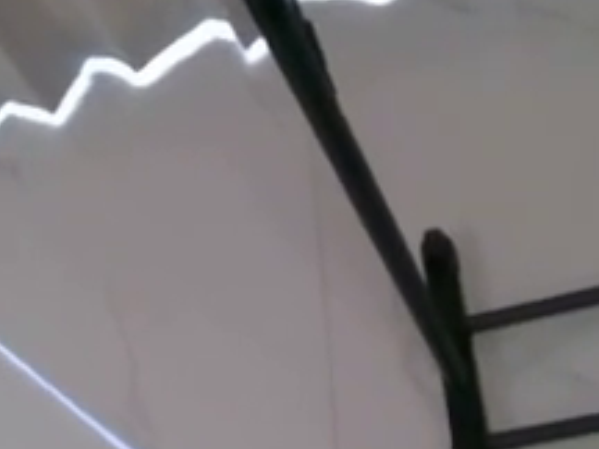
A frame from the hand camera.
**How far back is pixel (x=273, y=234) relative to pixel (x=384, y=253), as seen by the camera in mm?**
427

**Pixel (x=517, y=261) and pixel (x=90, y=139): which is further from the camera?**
pixel (x=90, y=139)

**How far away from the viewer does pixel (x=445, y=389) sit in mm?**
929

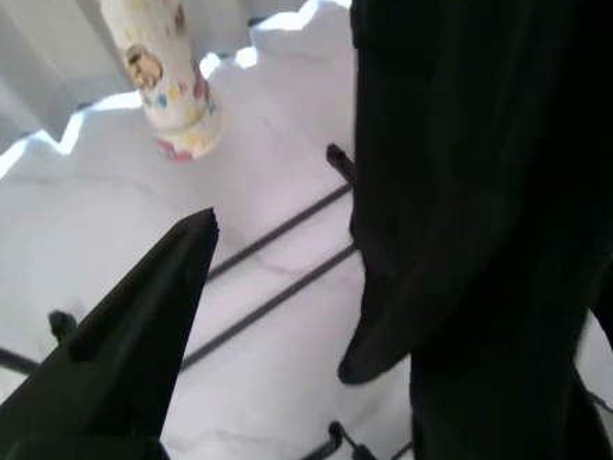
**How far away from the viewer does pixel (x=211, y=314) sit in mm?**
971

